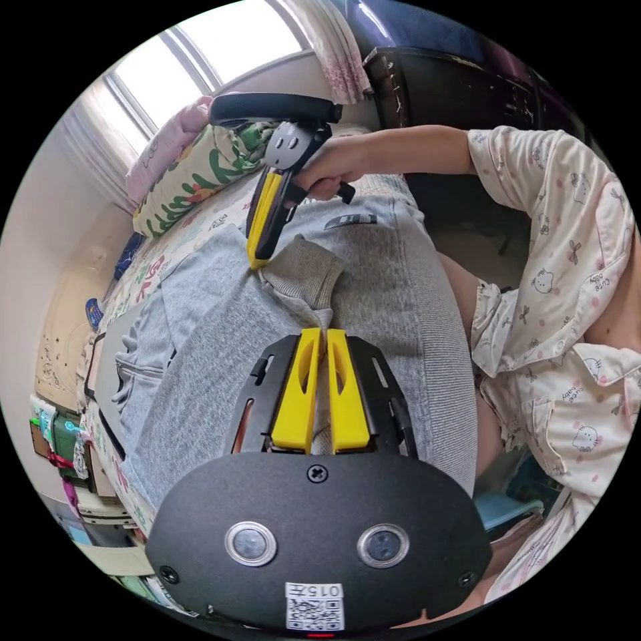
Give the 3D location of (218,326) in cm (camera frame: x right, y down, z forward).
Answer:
(-21.8, -0.3, 35.0)

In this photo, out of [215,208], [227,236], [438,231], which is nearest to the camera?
[227,236]

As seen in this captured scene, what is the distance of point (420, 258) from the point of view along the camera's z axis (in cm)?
28.3

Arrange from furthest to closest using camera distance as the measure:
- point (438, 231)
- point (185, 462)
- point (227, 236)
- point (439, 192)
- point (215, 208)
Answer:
point (438, 231), point (439, 192), point (215, 208), point (227, 236), point (185, 462)

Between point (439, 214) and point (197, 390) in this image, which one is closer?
point (197, 390)

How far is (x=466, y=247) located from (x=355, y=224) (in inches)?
52.26

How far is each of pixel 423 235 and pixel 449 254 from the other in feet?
3.664

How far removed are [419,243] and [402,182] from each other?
0.430m

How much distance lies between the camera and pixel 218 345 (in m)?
0.332

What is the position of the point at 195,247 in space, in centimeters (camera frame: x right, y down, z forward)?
(-52.1, -32.4, 61.3)

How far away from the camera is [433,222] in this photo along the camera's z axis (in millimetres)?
1195

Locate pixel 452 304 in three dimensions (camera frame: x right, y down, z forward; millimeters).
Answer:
(202, -36, 255)

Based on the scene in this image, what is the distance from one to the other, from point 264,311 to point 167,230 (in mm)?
1594

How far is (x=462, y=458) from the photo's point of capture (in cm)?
17.0

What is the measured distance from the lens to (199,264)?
1.576ft

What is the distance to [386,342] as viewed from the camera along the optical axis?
24.0 cm

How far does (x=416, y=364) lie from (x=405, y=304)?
85 millimetres

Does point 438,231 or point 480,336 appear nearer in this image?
point 480,336

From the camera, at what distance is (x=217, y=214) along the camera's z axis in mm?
697

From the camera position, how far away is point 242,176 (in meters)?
0.842

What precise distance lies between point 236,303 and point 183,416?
0.267m

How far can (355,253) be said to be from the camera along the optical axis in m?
0.312

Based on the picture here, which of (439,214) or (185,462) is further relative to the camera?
(439,214)
